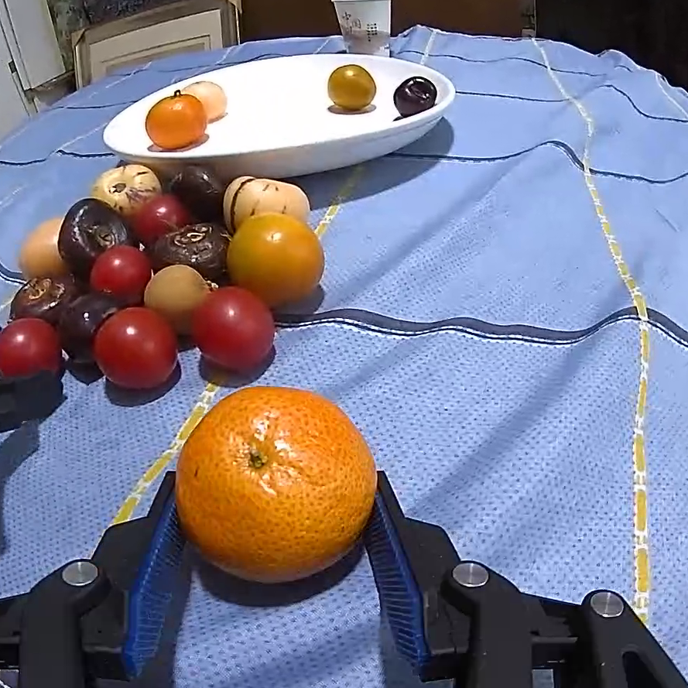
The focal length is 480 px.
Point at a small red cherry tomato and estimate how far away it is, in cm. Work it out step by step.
Pixel: (135, 344)
Endpoints: (135, 307), (135, 388)
Size in the image = 388 − 307 = 81 px
Real size ≈ 2.9 cm
Depth = focal length × real size / size in the image = 480 × 2.9 / 81 = 17.2 cm
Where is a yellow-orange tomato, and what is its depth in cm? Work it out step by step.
Pixel: (276, 260)
Endpoints: (236, 232), (316, 283)
Size in the image = √((316 − 236)² + (283 − 232)²) = 95 px
Real size ≈ 3.7 cm
Depth = focal length × real size / size in the image = 480 × 3.7 / 95 = 18.7 cm
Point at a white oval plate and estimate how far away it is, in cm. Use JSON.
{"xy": [281, 127], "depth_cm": 32.4}
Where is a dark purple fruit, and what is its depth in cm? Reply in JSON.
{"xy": [91, 225], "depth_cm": 21.6}
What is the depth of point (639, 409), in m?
0.125
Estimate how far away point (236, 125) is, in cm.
33.9
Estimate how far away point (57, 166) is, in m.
0.379
